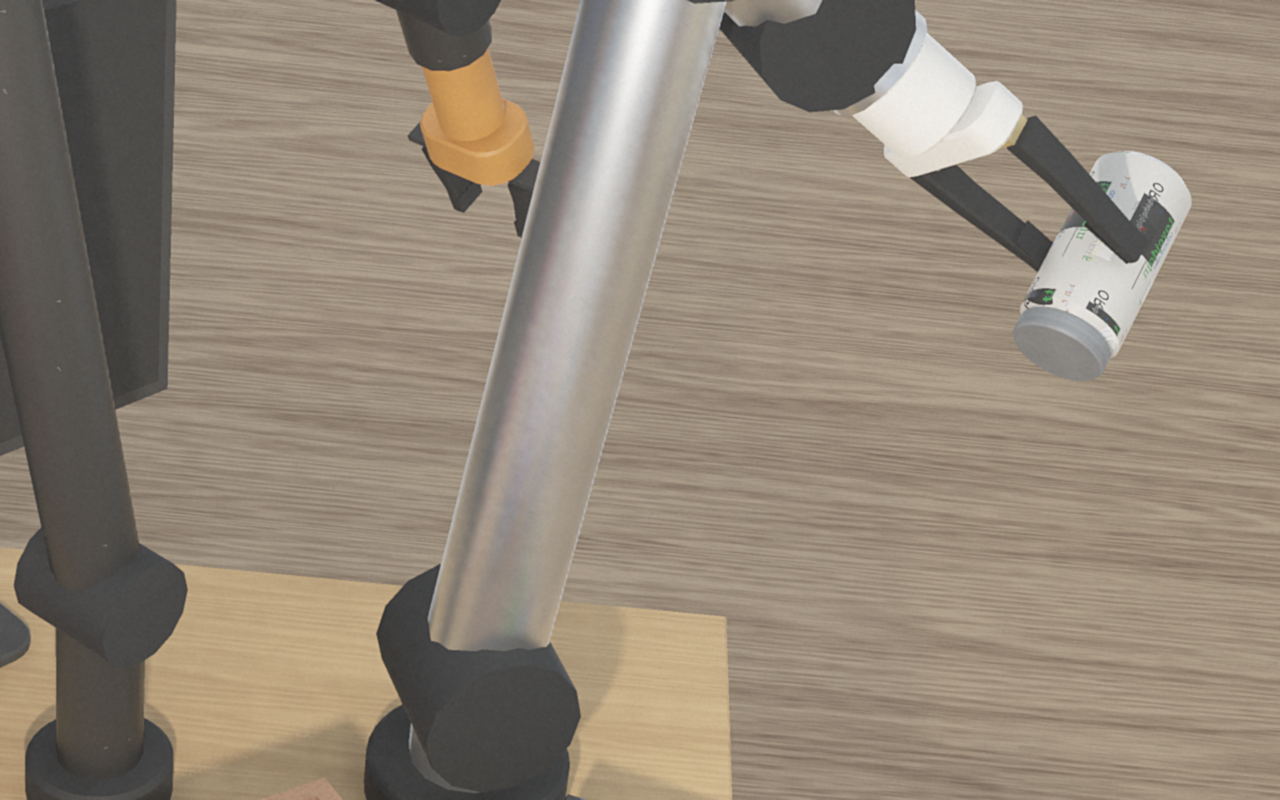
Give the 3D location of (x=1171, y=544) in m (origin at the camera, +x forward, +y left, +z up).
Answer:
(3.455, -0.680, -0.185)

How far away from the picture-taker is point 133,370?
1939 mm

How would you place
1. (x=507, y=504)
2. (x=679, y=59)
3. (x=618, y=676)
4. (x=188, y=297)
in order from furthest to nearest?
(x=188, y=297)
(x=618, y=676)
(x=507, y=504)
(x=679, y=59)

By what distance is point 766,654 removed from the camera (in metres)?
3.169

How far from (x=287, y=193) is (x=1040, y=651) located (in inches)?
53.68

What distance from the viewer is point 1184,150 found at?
14.441 ft

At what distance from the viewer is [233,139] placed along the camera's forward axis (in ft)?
13.332

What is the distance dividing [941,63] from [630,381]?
1.984m

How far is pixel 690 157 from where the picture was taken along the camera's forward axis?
13.727 feet

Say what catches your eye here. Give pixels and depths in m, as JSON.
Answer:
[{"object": "jar", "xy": [1095, 280], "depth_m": 1.711}]

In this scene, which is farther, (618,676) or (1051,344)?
(618,676)

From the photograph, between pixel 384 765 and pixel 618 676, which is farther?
pixel 618 676

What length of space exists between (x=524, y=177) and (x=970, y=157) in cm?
31.1

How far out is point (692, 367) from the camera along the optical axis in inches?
144.75

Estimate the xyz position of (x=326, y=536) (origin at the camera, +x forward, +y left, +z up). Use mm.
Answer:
(3263, 379, -165)

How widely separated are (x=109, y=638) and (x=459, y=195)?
1.372 ft

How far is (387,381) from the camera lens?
356.1 cm

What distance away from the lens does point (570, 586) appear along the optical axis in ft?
10.615
